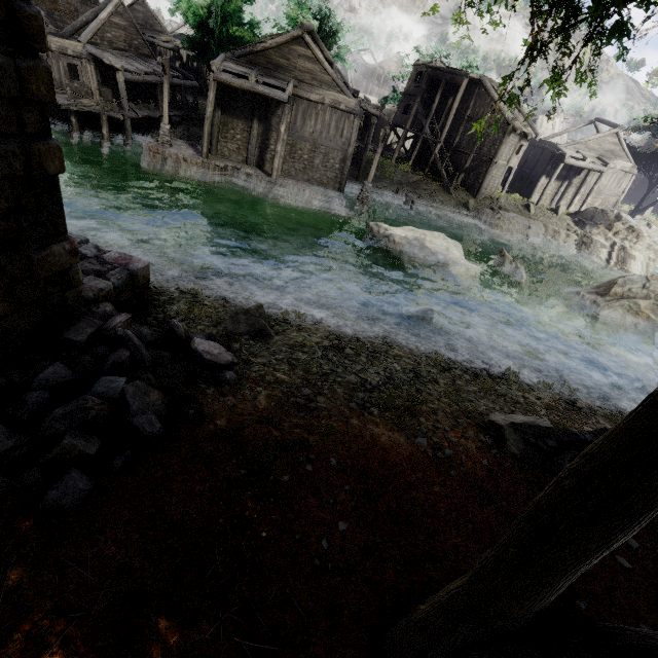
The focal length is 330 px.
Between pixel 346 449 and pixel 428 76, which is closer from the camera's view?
pixel 346 449

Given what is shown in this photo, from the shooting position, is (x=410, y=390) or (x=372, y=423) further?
(x=410, y=390)

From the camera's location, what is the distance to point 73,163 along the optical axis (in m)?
19.6

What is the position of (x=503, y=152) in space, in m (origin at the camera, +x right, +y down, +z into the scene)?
(16.30, -16.50, 30.78)

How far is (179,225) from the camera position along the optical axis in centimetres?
1559

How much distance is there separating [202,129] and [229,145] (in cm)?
991

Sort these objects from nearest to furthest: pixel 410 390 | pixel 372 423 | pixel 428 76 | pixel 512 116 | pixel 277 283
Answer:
pixel 372 423
pixel 410 390
pixel 277 283
pixel 512 116
pixel 428 76

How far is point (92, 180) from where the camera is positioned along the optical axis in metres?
18.0

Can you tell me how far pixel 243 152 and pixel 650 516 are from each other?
27.6 metres

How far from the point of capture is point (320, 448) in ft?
15.5

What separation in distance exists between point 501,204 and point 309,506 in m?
36.7

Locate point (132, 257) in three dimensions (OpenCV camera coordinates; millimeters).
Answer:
(-4416, -1603, 7379)

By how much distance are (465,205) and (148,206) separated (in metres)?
26.8

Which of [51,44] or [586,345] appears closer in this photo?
[586,345]

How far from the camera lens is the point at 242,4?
35.4 metres

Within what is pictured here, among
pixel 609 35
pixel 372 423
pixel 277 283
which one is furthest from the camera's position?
pixel 277 283

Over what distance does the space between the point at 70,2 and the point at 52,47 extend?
65.5 ft

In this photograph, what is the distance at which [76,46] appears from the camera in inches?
851

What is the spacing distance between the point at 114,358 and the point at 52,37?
2975cm

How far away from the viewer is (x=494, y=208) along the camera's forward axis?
3130 centimetres

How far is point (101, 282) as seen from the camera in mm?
6395

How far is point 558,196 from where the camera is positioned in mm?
36250

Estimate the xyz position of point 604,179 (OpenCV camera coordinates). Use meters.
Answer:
(29.65, -16.13, 35.47)
